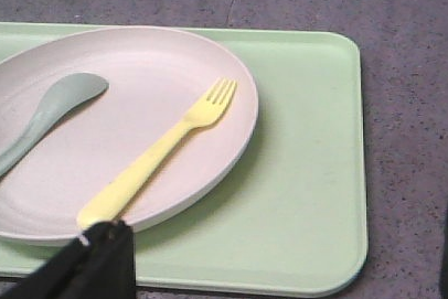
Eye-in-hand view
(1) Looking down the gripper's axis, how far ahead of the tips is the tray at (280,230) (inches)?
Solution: 7.6
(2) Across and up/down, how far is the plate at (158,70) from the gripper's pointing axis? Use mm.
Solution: 105 left, 64 down
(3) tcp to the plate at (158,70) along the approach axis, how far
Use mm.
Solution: 353
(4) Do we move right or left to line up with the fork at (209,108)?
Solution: left
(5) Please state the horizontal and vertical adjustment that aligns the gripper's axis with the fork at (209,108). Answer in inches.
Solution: 2.2 left, 3.0 down
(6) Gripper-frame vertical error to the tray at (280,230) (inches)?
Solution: 4.7 down
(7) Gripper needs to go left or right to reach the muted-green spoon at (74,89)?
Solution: left
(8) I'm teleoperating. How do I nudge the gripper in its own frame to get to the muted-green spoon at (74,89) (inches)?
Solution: 6.4 left, 2.6 down, 12.1 forward
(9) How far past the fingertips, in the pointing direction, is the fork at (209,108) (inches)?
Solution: 11.6
